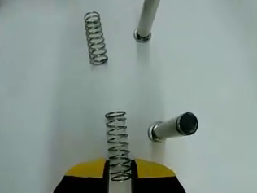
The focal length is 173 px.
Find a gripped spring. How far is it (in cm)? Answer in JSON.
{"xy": [115, 129], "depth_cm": 12.9}
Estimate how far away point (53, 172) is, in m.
0.116
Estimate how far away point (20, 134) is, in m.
0.125
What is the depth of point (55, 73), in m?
0.144
